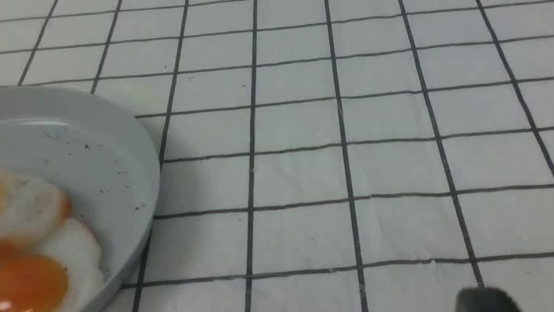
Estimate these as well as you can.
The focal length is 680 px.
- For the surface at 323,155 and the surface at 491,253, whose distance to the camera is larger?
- the surface at 323,155
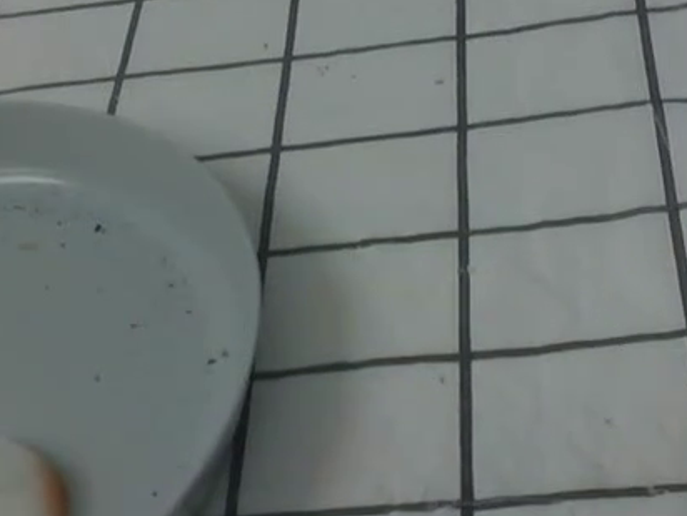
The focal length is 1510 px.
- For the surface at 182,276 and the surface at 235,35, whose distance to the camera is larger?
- the surface at 235,35
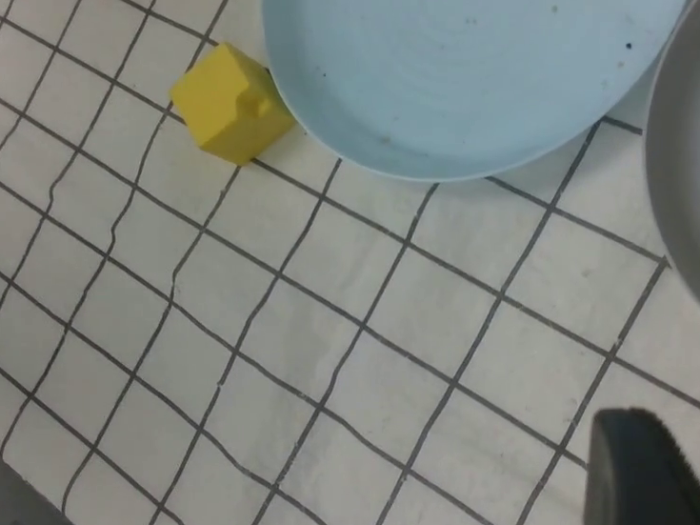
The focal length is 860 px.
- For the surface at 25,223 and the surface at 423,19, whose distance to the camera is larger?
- the surface at 25,223
